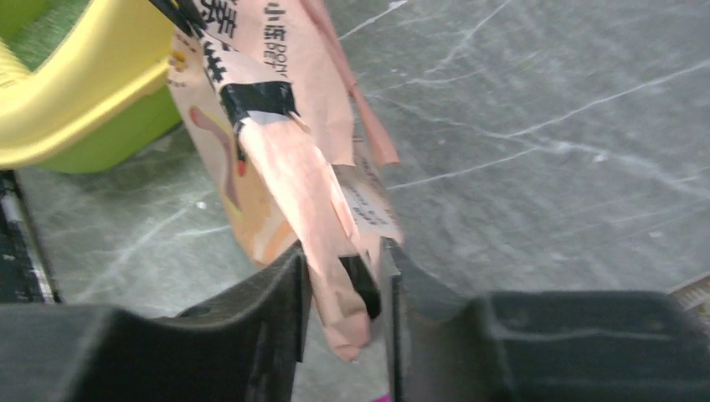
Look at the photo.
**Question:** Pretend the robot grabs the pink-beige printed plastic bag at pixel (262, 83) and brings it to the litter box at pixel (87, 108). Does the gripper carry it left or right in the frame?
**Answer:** left

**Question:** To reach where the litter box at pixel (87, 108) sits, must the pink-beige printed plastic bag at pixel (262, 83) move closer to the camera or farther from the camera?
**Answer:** farther

